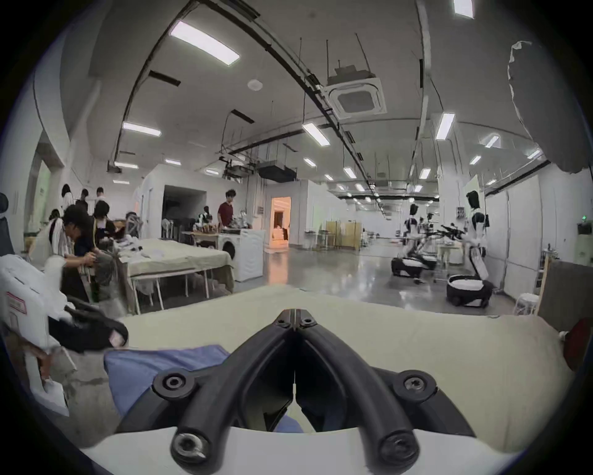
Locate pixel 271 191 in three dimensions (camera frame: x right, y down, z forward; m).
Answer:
(-1.203, -2.222, 8.247)

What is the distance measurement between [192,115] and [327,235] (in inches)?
301.24

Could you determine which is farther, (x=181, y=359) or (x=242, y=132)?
(x=242, y=132)

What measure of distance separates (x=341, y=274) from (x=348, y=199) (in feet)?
17.623

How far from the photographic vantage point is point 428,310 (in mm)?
1656

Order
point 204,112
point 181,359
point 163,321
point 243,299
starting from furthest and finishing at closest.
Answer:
1. point 204,112
2. point 243,299
3. point 163,321
4. point 181,359

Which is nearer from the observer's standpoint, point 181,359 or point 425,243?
point 181,359

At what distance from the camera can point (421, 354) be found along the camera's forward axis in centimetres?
42.5

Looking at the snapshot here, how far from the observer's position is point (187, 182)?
6.120 meters

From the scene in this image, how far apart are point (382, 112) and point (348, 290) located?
3.381 metres

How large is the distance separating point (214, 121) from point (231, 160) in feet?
6.367

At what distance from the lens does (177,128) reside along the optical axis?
17.415 ft

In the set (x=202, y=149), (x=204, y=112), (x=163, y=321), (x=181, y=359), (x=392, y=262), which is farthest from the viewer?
(x=202, y=149)

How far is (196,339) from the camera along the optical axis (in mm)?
513

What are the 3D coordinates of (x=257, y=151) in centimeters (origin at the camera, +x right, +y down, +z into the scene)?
(-181.2, -402.0, 738.2)

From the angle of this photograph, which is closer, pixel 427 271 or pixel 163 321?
pixel 163 321

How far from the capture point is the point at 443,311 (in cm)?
154.4

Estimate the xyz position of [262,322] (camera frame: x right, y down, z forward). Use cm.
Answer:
(-15.0, 37.6, 71.1)

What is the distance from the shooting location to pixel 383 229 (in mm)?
7184

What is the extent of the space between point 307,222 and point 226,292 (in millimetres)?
5530

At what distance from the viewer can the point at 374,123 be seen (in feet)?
17.042

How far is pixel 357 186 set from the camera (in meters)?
7.827

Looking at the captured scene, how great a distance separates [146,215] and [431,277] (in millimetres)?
9430
